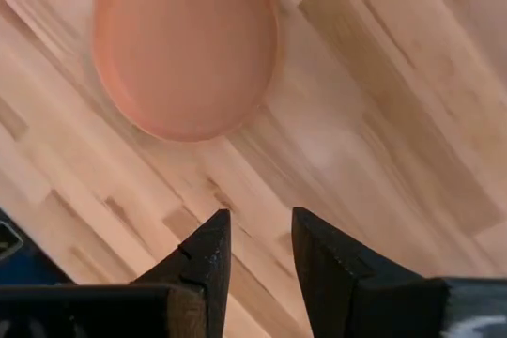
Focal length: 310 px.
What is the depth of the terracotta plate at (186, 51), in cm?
32.4
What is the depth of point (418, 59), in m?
0.27
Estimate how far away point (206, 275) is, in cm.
6.0
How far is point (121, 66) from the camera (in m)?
0.33
